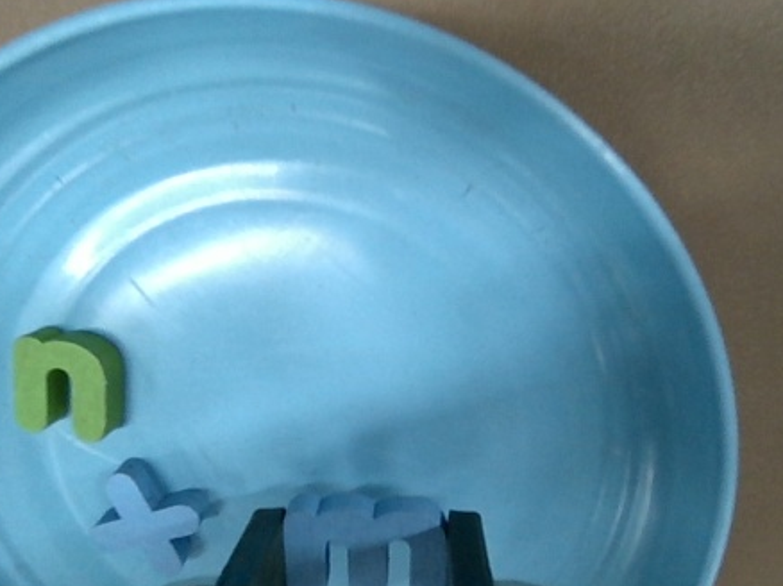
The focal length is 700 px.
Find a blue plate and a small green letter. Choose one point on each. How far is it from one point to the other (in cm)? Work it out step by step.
Blue plate: at (369, 268), depth ≈ 15.7 cm
Small green letter: at (58, 367), depth ≈ 15.8 cm
Gap in the image plane ≈ 7.5 cm
Depth gap = 15.8 - 15.7 = 0.1 cm
Straight-line distance = sqrt(gap in the image plane^2 + depth gap^2) = sqrt(7.5^2 + 0.1^2) = 7.5 cm
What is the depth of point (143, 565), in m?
0.179
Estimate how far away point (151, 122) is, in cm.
14.6
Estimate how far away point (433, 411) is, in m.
0.165
